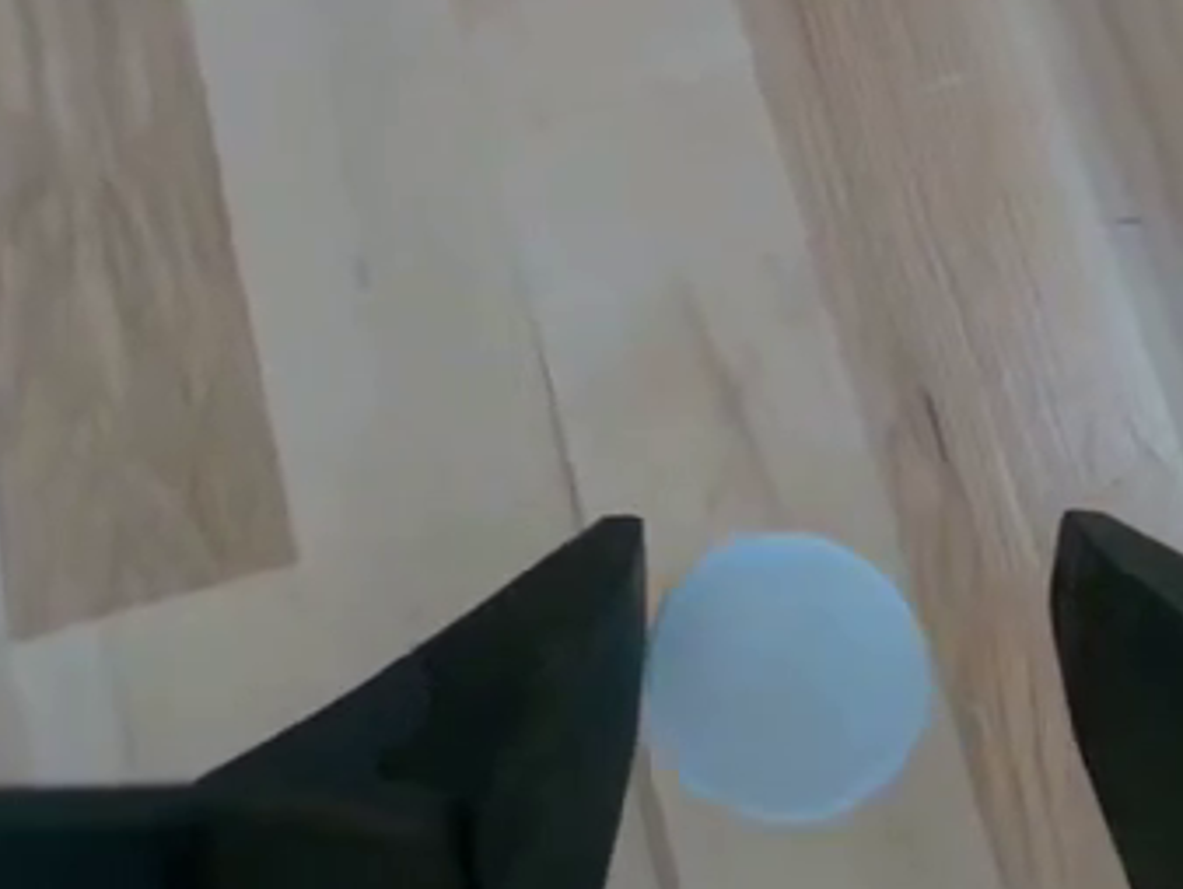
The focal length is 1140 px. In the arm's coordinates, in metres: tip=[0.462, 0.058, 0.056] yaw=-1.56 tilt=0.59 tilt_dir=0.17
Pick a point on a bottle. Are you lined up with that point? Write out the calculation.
Bottle: at (789, 677)
Spot straight below the gripper: (860, 564)
Offset right in the image ≈ -0.007 m
Offset up in the image ≈ -0.011 m
Image right, in the arm's axes = (cos(yaw), sin(yaw)) = (cos(-1.56), sin(-1.56)) = (0.011, -1.000)
Image up, in the arm's axes = (-sin(yaw), cos(yaw)) = (1.000, 0.011)
Move = offset right × image right + offset up × image up = -0.007 × (0.011, -1.000) + (-0.011) × (1.000, 0.011) = (-0.011, 0.007) m
Goal = tip + move = (0.462, 0.058) + (-0.011, 0.007) = (0.451, 0.065) m
Distance to move = √((-0.011)² + 0.007²) = 0.013 m
Lined up (within 0.02 m)? 0.013 < 0.02, so yes
